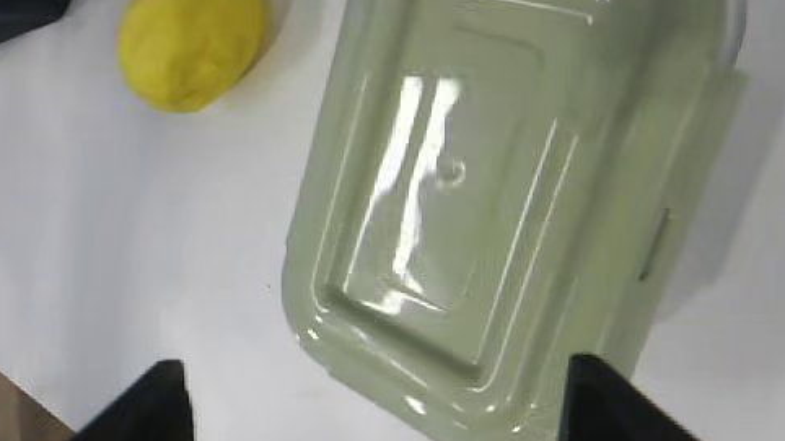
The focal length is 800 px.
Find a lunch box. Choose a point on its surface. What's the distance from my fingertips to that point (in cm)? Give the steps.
Where the fingertips would meet: at (371, 411), depth ≈ 12.1 cm
Lunch box: at (505, 174), depth ≈ 20.4 cm
Ahead = object depth − fingertip depth = 20.4 − 12.1 = 8.3 cm
Right of the fingertips ≈ 3.3 cm
Down from the fingertips ≈ -4.3 cm
Distance = √(ahead² + right² + down²) = √(8.3² + 3.3² + (-4.3)²) = 9.9 cm
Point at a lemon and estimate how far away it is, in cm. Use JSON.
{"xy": [189, 33], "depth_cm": 29.3}
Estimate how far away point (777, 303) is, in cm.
22.0
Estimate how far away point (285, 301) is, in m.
0.26
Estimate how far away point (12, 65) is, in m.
0.44
